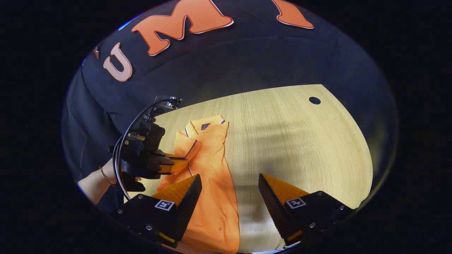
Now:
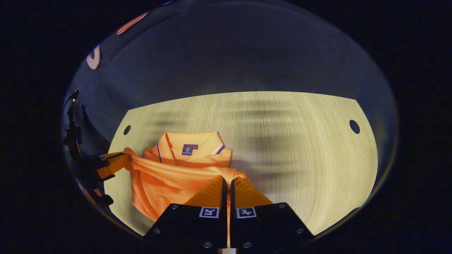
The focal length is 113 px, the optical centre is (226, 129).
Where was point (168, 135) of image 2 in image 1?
[192, 122]
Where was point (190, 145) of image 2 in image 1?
[206, 124]
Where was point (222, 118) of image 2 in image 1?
[223, 109]
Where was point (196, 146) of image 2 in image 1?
[209, 124]
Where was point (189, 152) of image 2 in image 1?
[205, 128]
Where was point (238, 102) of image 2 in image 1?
[231, 100]
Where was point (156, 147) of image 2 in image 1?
[184, 130]
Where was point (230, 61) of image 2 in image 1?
[222, 78]
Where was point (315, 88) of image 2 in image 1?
[277, 83]
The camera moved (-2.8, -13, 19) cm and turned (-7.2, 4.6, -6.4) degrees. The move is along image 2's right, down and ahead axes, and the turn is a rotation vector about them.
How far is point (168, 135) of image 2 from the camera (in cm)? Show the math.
Same point in image 1: (192, 122)
Lens distortion: too large to triangulate
Depth ~ 26.8 cm
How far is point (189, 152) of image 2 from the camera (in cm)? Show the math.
Same point in image 1: (205, 128)
Lens distortion: too large to triangulate
Depth ~ 23.5 cm
